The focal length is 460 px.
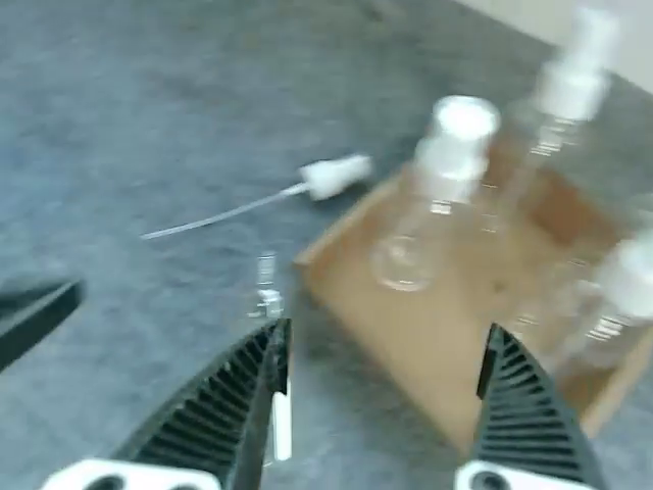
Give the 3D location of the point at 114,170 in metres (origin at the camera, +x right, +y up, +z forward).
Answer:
(-0.145, 0.048, 0.299)

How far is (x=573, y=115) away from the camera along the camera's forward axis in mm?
198

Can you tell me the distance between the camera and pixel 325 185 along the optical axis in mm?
282

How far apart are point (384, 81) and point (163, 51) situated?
0.538 feet

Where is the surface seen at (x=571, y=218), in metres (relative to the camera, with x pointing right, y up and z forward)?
(0.139, 0.016, 0.275)

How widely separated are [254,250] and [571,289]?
0.19m

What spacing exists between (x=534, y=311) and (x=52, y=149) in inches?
12.68

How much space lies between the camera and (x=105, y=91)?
0.32 metres

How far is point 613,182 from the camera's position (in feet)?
1.03

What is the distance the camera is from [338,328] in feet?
0.87

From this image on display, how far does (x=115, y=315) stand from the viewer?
10.29 inches

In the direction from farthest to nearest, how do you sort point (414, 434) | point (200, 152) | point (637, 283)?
point (200, 152), point (414, 434), point (637, 283)

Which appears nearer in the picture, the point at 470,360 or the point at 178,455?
the point at 178,455

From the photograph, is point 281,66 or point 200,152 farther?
point 281,66

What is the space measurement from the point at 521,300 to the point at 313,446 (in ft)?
0.48

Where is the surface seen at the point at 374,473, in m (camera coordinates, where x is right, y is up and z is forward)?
(0.019, -0.116, 0.236)

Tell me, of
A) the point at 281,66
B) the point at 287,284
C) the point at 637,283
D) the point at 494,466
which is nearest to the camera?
the point at 494,466

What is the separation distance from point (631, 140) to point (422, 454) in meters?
0.26

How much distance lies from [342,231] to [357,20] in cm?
20.7

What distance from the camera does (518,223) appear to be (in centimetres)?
29.7

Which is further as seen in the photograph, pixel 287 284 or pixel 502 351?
pixel 287 284

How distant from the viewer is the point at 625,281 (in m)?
0.16

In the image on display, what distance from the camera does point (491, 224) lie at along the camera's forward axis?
0.970ft
